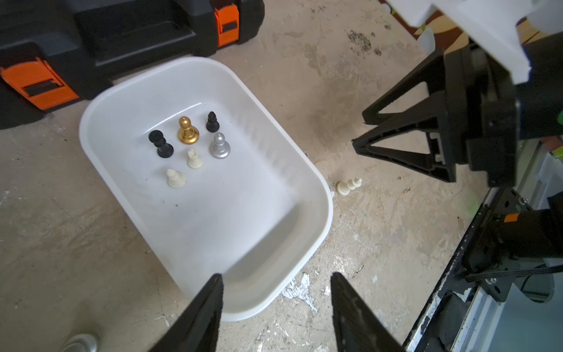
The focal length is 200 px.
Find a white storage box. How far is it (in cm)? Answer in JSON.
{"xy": [243, 224], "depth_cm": 24.4}
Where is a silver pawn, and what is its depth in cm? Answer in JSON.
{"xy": [220, 148], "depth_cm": 25.3}
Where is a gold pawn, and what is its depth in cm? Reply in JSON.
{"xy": [188, 133], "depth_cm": 24.9}
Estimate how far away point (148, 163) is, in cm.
24.0
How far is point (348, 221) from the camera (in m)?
0.281
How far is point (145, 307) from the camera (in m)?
0.199
